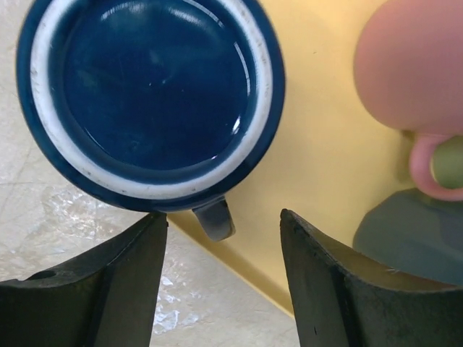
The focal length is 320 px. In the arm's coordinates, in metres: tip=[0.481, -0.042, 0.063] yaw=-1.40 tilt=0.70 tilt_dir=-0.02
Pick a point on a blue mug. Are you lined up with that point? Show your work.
Blue mug: pixel (153, 95)
Where the gripper would land, going straight down: (221, 233)
Gap right in the picture ≈ -0.027 m
Gap up in the picture ≈ 0.059 m
Picture right, in the arm's axes = (cos(yaw), sin(yaw)) = (cos(-1.40), sin(-1.40)) = (0.170, -0.985)
Picture up, in the arm's axes = (-sin(yaw), cos(yaw)) = (0.985, 0.170)
Move = gap right * picture right + gap up * picture up = -0.027 * (0.170, -0.985) + 0.059 * (0.985, 0.170) = (0.054, 0.037) m
Goal = tip + move = (0.481, -0.042) + (0.054, 0.037) = (0.535, -0.005) m
Distance to move = sqrt(0.054^2 + 0.037^2) = 0.065 m
Lined up (within 0.02 m)? 0.065 >= 0.02, so no
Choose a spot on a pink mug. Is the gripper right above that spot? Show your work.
Pink mug: pixel (449, 65)
Where the gripper would land, going straight down: (221, 233)
Gap right in the picture ≈ 0.089 m
Gap up in the picture ≈ 0.074 m
Picture right, in the arm's axes = (cos(yaw), sin(yaw)) = (cos(-1.40), sin(-1.40)) = (0.170, -0.985)
Picture up, in the arm's axes = (-sin(yaw), cos(yaw)) = (0.985, 0.170)
Move = gap right * picture right + gap up * picture up = 0.089 * (0.170, -0.985) + 0.074 * (0.985, 0.170) = (0.088, -0.075) m
Goal = tip + move = (0.481, -0.042) + (0.088, -0.075) = (0.569, -0.117) m
Distance to move = sqrt(0.088^2 + (-0.075)^2) = 0.116 m
Lined up (within 0.02 m)? 0.116 >= 0.02, so no
